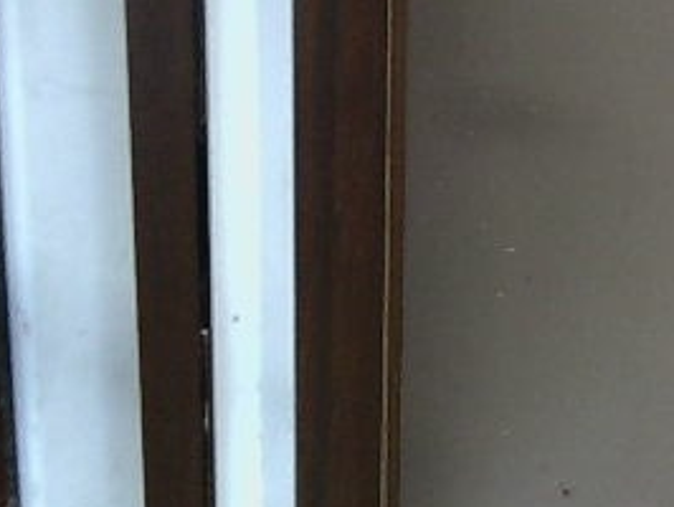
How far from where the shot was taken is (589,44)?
297 mm

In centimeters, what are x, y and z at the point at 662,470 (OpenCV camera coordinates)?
(8.9, 5.9, 31.9)

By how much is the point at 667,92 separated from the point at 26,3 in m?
0.184

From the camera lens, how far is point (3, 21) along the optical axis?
0.157 m

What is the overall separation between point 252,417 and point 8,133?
5.2 cm

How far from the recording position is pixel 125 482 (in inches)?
7.78

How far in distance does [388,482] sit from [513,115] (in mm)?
111

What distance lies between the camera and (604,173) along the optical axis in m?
0.305

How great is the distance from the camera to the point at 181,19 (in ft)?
0.649

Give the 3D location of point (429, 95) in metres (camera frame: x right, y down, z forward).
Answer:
(0.025, -0.043, 0.318)

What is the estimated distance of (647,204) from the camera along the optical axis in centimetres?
30.2

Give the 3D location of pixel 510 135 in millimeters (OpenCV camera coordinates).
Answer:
(47, -32, 312)

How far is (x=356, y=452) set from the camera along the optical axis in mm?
315

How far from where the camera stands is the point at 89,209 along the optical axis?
0.582 feet

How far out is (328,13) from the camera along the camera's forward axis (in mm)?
267

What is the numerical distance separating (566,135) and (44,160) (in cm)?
17.3
